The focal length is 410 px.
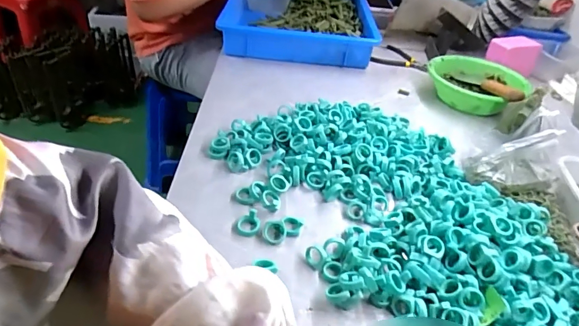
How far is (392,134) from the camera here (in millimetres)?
670

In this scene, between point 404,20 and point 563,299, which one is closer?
point 563,299

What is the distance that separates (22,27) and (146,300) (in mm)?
2365

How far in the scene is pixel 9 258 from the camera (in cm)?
25.5

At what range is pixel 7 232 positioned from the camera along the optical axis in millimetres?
245

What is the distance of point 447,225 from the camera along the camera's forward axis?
496 millimetres

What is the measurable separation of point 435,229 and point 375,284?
11.9 cm

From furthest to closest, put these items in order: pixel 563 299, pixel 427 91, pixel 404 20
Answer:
pixel 404 20
pixel 427 91
pixel 563 299

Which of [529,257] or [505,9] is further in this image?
[505,9]

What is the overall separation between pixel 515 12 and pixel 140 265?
1.046 metres

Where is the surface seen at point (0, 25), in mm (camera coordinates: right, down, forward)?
(-1569, -748, 2237)

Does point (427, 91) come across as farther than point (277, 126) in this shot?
Yes

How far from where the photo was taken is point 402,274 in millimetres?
455

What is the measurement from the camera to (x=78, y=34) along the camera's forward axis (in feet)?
7.058

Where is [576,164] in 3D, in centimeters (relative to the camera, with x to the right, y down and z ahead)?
(45.9, 0.2, 64.9)

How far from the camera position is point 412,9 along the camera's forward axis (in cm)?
105.1

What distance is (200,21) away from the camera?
1200mm

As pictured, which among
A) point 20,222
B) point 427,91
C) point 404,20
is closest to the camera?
point 20,222

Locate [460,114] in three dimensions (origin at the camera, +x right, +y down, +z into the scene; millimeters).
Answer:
(352, -101, 835)

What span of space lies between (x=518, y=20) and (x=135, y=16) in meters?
1.055

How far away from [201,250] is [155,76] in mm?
1148

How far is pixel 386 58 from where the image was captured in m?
1.033

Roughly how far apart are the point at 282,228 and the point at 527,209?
31.6cm
